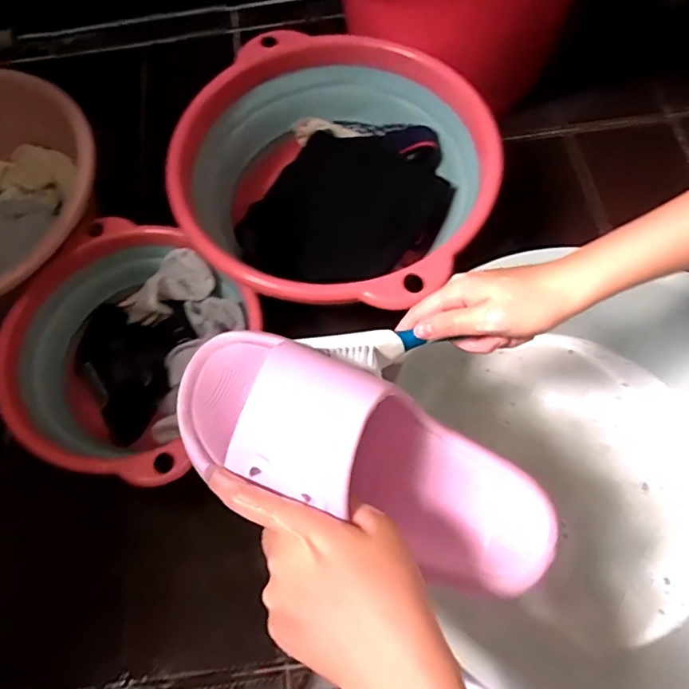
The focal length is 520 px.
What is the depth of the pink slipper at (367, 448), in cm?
31.6
